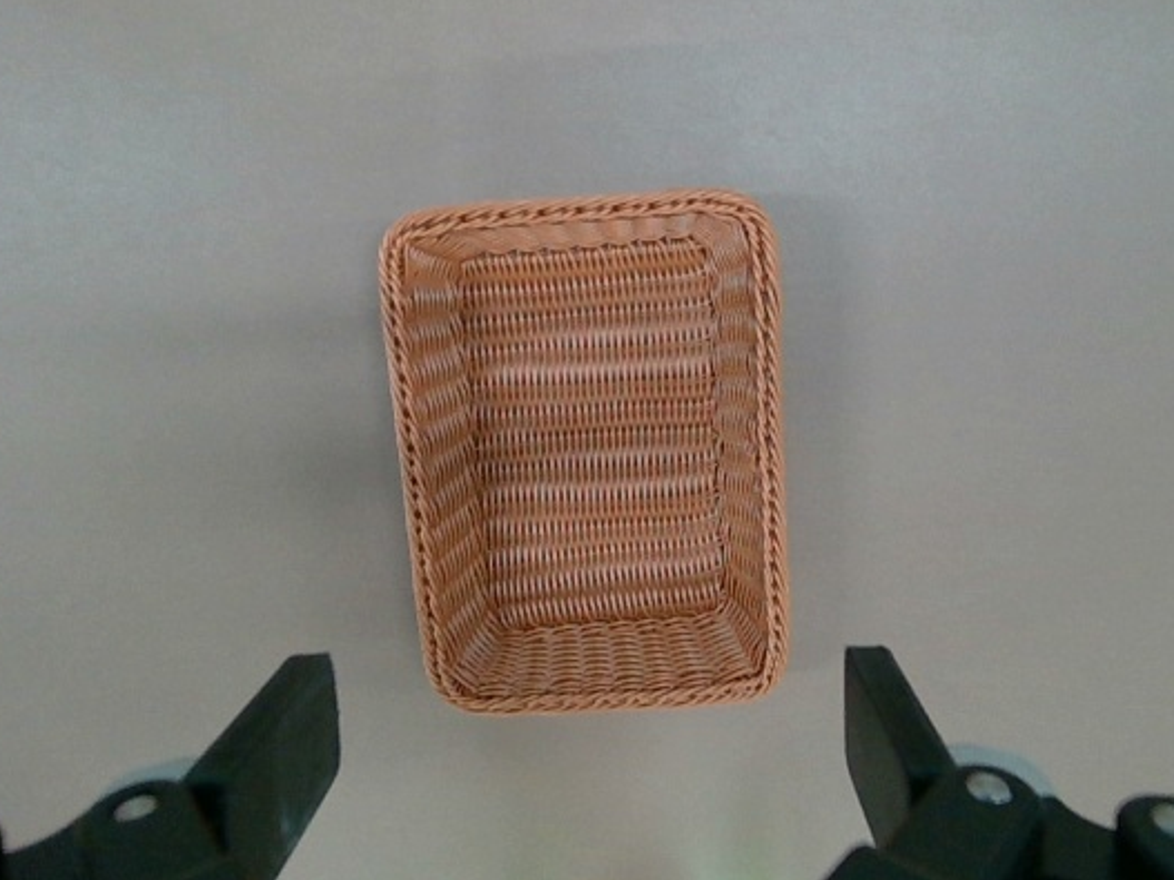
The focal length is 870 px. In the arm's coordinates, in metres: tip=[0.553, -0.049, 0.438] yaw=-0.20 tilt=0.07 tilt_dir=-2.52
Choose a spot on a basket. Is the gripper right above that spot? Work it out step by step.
Basket: pixel (589, 448)
Where the gripper would land: (657, 332)
Offset right in the image ≈ -0.049 m
Offset up in the image ≈ -0.081 m
Image right, in the arm's axes = (cos(yaw), sin(yaw)) = (cos(-0.20), sin(-0.20)) = (0.980, -0.199)
Image up, in the arm's axes = (-sin(yaw), cos(yaw)) = (0.199, 0.980)
Move = offset right × image right + offset up × image up = -0.049 × (0.980, -0.199) + (-0.081) × (0.199, 0.980) = (-0.064, -0.070) m
Goal = tip + move = (0.553, -0.049) + (-0.064, -0.070) = (0.489, -0.119) m
Distance to move = √((-0.064)² + (-0.070)²) = 0.095 m
Lined up (within 0.02 m)? 0.095 ≥ 0.02, so no
